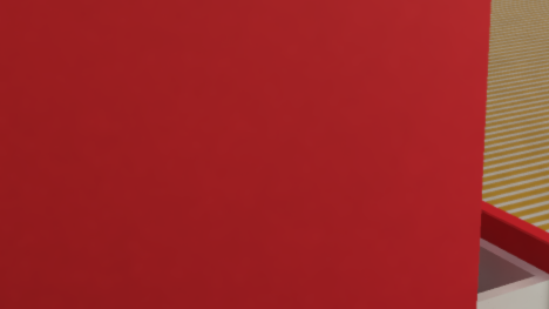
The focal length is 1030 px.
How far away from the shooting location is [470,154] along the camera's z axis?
0.51 m

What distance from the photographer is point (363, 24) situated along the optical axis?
17.86 inches

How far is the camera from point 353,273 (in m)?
0.49

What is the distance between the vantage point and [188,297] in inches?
17.68

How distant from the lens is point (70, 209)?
411 millimetres

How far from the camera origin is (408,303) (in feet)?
1.69
